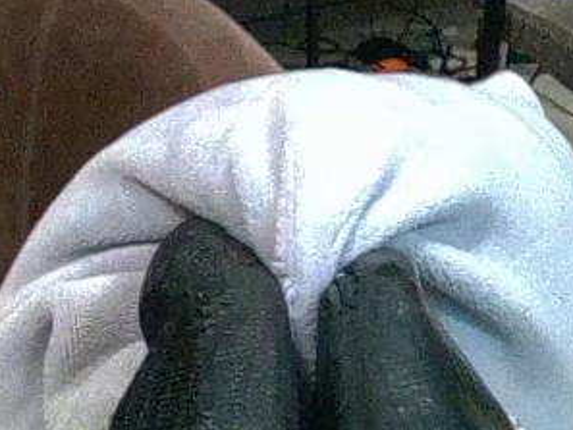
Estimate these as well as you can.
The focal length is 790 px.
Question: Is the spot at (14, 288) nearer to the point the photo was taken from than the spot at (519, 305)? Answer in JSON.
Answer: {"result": false}

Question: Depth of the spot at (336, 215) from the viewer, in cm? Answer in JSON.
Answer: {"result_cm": 8.4}

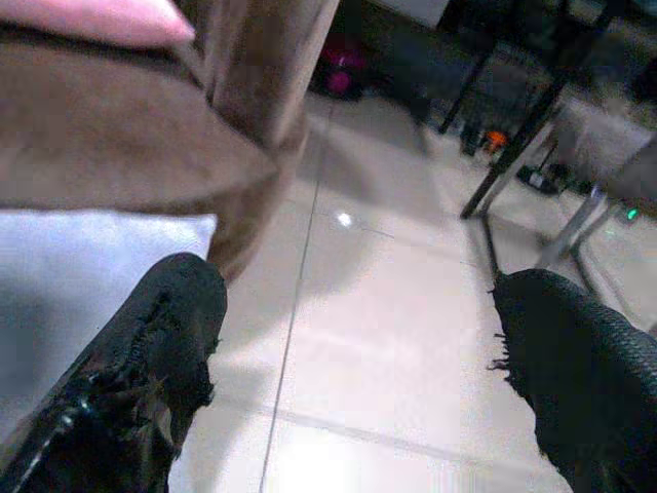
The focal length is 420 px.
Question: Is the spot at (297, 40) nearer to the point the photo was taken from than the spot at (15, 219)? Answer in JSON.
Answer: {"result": false}

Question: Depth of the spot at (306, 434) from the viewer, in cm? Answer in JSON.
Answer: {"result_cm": 68.4}

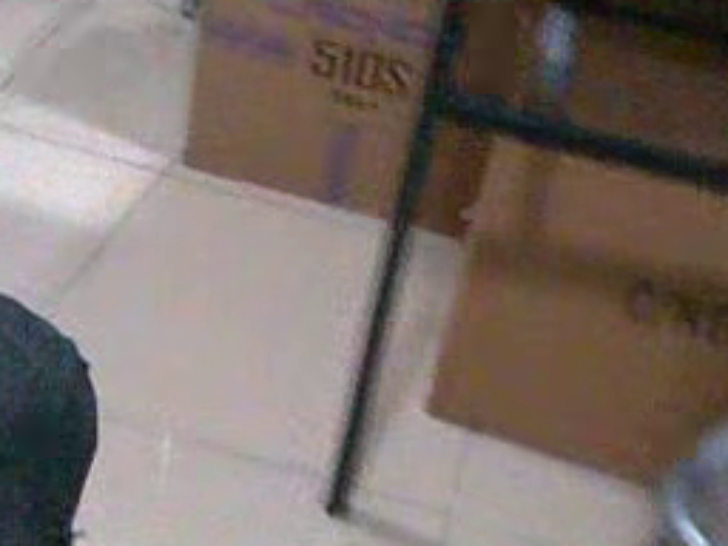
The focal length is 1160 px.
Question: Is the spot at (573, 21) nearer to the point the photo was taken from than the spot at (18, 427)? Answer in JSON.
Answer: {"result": false}

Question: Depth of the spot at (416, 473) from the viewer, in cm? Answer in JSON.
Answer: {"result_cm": 129.6}

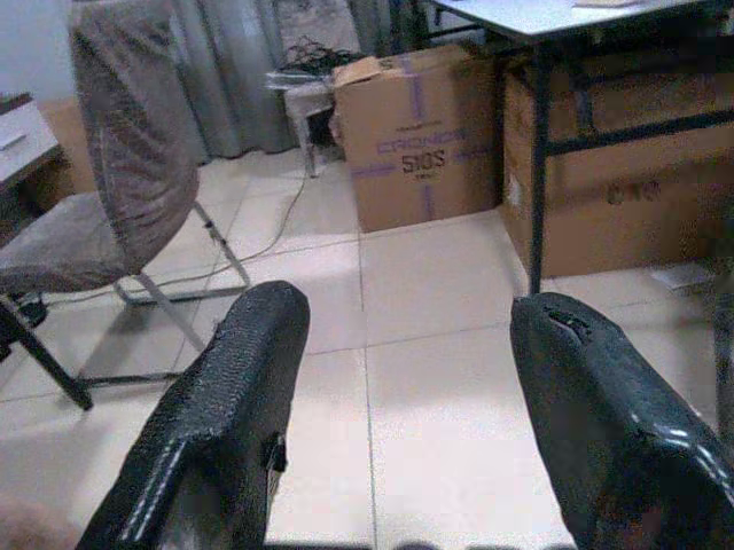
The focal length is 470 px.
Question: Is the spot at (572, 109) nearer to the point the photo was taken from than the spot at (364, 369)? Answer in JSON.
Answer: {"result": true}

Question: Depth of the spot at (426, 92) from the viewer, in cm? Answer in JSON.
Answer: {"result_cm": 140.7}

